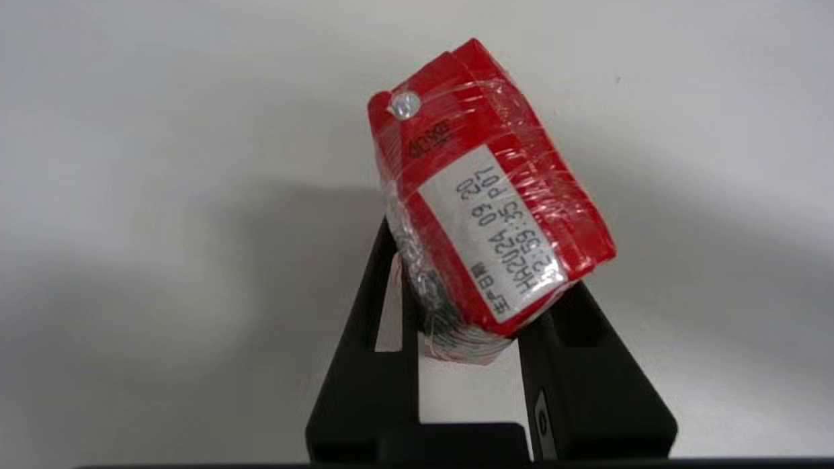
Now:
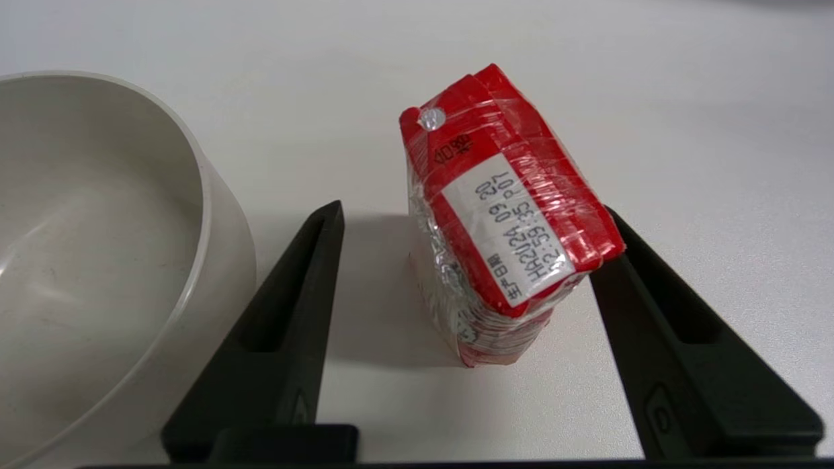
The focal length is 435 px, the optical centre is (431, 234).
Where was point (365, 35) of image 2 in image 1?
out of view
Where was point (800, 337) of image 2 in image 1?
[829, 62]
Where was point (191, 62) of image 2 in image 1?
out of view
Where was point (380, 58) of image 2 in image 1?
out of view
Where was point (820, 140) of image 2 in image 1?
out of view
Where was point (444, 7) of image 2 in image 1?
out of view
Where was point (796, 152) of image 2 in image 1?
out of view
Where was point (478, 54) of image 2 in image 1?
out of view
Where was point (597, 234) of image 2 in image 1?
on the gripper
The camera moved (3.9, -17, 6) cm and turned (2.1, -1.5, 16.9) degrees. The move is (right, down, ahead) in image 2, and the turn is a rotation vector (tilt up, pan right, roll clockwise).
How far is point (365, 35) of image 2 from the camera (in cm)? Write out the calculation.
In image 1: out of view, so can't triangulate
Depth ≈ 21.4 cm
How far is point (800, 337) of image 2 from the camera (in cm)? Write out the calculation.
In image 1: (829, 62)
Lens distortion: small
With the camera's turn undone = (829, 62) rotated by (-2.1, 1.5, -16.9) degrees = (777, -33)
Parallax in y = -33 - 337 = -370 px
Pixels from centre = -33 - 234 = -267 px
Depth = (focal length · move down - pixels from centre · move ahead) / parallax = (435 · (-17) - (-267) · 6) / (-370) = (-7395 - (-1602)) / (-370) = -5793 / (-370) = 15.7 cm
